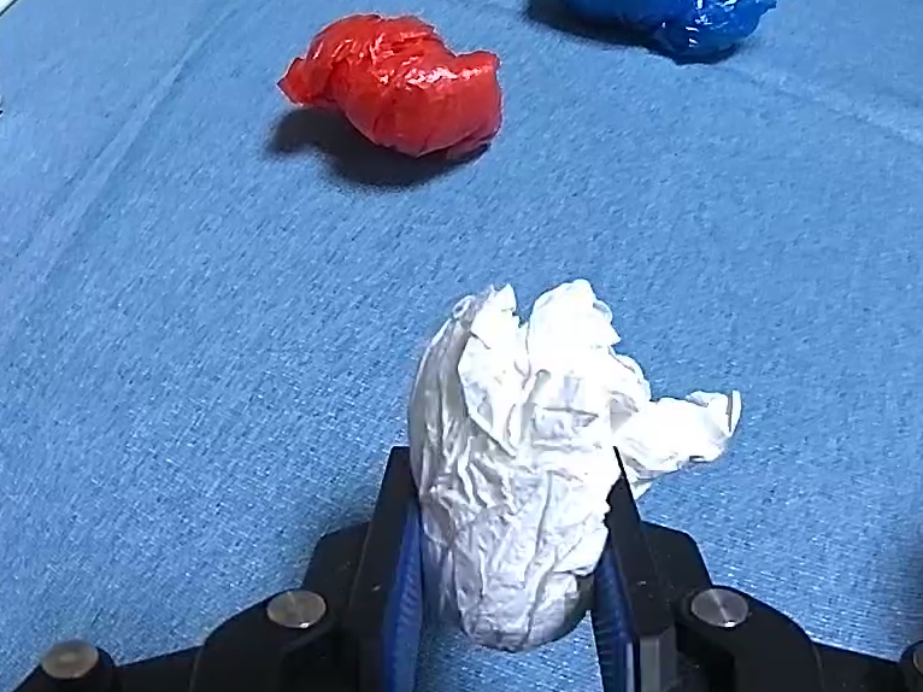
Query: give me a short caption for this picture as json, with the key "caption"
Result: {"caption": "a gripper holding a crumpled white wad above a blue cloth, with red and blue wads further back"}
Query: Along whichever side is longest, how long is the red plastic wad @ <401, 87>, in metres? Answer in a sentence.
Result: It's about 0.078 m long.
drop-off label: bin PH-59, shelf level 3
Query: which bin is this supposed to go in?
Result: it should go in bin PH-59.
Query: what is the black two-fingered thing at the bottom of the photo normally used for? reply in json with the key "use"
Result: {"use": "gripping and picking up objects"}
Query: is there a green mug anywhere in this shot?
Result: no, there's no green mug in view.
